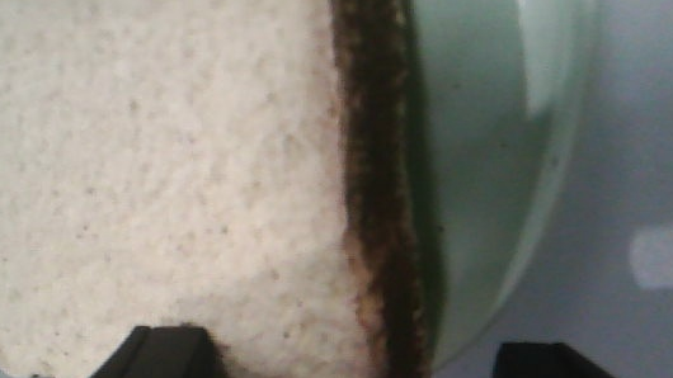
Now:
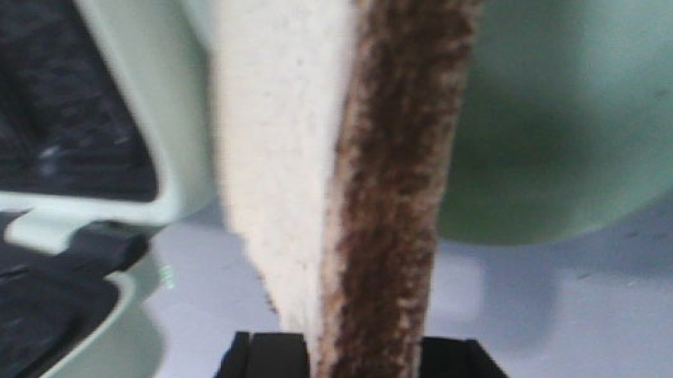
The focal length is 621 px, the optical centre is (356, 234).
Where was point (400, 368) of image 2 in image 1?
moved
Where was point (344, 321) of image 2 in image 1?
moved
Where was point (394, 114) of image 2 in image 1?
moved
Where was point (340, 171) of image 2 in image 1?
moved
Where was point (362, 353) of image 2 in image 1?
moved
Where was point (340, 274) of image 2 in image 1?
moved
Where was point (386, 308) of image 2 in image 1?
moved
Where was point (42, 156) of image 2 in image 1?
out of view
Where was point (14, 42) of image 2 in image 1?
out of view
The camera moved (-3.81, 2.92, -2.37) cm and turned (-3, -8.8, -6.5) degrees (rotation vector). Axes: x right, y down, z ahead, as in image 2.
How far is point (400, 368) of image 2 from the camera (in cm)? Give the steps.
Same point in image 1: it moved, so can't triangulate
Depth ≈ 8.9 cm
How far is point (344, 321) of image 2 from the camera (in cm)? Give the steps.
Same point in image 1: it moved, so can't triangulate
Depth ≈ 8.5 cm
